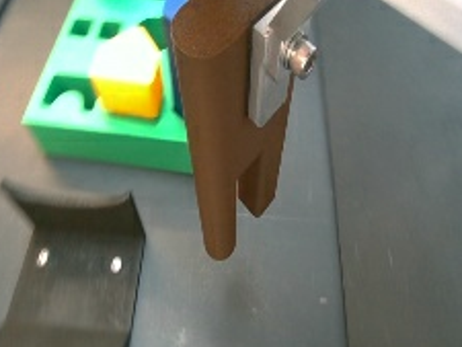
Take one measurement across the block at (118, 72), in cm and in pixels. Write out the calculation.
Real size ≈ 7.0 cm
Edges: (89, 72), (161, 72)
Size in pixels = 161 - 89 = 72 px
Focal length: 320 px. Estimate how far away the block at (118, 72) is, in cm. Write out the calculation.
Depth = focal length · real size / size in pixels = 320 · 7.0 / 72 = 31.1 cm
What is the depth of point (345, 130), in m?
0.382
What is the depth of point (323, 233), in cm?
35.2
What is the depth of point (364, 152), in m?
0.353
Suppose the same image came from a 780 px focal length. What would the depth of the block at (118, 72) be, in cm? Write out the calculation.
Depth = focal length · real size / size in pixels = 780 · 7.0 / 72 = 75.8 cm
